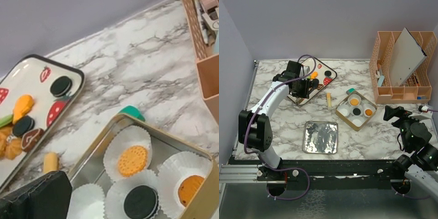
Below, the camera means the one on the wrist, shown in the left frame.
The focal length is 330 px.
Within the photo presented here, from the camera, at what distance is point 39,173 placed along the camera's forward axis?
1.913 ft

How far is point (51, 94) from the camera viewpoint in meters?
0.70

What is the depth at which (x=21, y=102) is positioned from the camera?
71.2cm

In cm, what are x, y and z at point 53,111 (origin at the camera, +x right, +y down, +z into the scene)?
(-10.3, 0.5, 66.0)

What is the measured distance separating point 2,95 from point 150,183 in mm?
493

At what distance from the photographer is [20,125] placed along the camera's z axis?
0.68 m

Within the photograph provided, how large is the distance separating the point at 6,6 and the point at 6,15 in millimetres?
22

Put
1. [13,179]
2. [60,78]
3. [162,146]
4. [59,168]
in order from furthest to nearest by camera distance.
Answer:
[60,78]
[13,179]
[59,168]
[162,146]

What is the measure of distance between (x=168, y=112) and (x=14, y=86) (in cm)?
43.0

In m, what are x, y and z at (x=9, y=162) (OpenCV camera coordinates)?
(-0.179, 0.099, 0.640)

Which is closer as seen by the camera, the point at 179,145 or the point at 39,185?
the point at 39,185

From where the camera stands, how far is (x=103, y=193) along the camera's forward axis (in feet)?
1.47

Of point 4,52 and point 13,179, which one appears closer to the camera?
point 13,179

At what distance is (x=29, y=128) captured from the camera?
0.66 metres

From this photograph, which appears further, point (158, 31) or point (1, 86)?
point (1, 86)

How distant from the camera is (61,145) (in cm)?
59.5

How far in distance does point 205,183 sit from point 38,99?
46.1cm

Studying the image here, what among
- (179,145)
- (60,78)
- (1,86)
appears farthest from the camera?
(1,86)

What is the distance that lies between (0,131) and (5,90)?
0.452ft

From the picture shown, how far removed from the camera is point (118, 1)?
70.6 centimetres

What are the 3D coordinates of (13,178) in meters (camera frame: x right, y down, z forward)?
(-0.165, 0.122, 0.611)

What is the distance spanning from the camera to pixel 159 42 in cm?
61.3

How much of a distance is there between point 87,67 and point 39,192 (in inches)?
22.90
